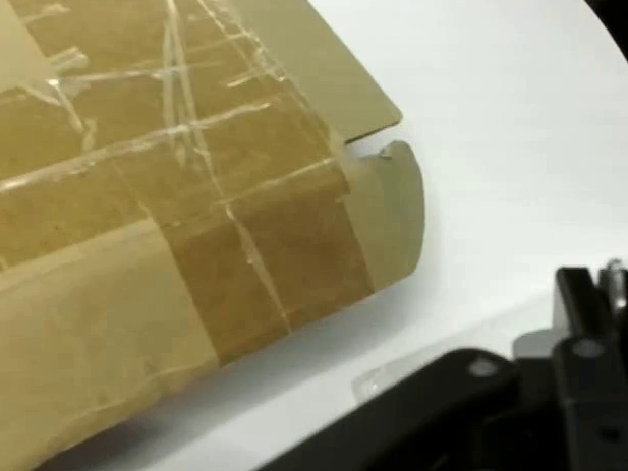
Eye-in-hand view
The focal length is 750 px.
**Question:** Guess how far point (77, 181) is from the lens. (Unit: centimeters)
**Answer:** 19.5 centimeters

**Question:** Tell me if point (410, 166) is farther away than point (446, 242).
**Answer:** no

**Question:** Seen from the camera, which is farther off, point (60, 465) or point (403, 0)?
**Answer:** point (403, 0)

**Question:** Is the gap between the camera and point (437, 267) smaller than 20 centimeters?
**Answer:** no

**Question:** Is distance camera to point (213, 249) smaller than 10 centimeters?
**Answer:** no

